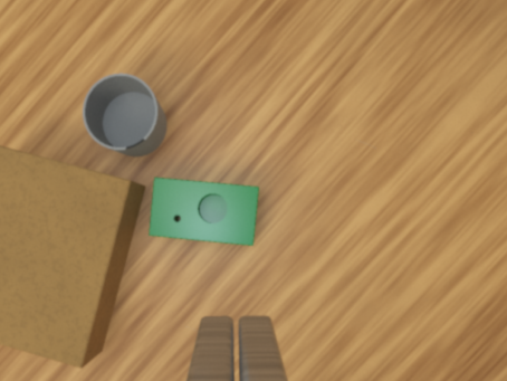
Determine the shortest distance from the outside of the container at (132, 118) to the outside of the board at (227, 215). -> 0.7 inches
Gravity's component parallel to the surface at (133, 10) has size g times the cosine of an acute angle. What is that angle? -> 90°
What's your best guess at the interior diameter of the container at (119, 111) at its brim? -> 1.6 inches
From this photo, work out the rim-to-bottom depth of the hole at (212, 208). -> 0.3 inches
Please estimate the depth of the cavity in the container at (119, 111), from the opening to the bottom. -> 1.0 inches
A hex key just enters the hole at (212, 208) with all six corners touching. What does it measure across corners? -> 0.7 inches
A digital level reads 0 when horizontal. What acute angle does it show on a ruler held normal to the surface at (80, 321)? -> 90°
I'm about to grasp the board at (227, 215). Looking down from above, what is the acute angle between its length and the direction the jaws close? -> 6°
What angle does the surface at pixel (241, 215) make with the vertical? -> 90°
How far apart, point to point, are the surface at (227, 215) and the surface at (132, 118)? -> 3.3 inches
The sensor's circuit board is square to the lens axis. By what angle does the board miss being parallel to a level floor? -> 5°
